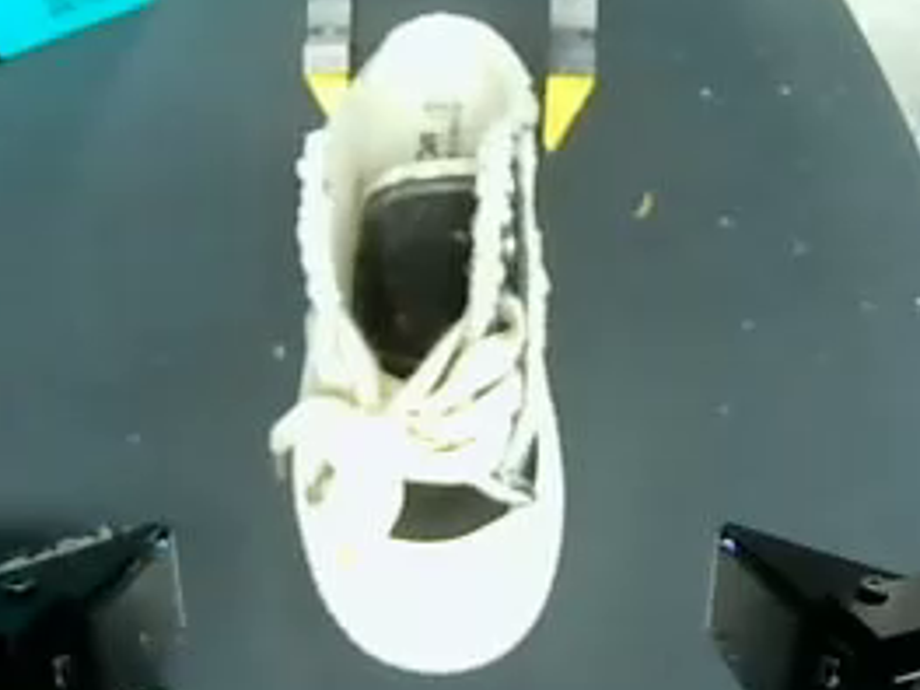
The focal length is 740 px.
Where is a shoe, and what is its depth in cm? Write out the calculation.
Location: (414, 446)
Edges: (306, 352), (543, 336)
Apparent size = √((543 - 306)² + (352 - 336)²) = 238 px
True size ≈ 7.4 cm
Distance = focal length · true size / apparent size = 740 · 7.4 / 238 = 23.0 cm
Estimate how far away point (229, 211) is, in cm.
35.4
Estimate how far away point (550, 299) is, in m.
0.311
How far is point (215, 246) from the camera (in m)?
0.347
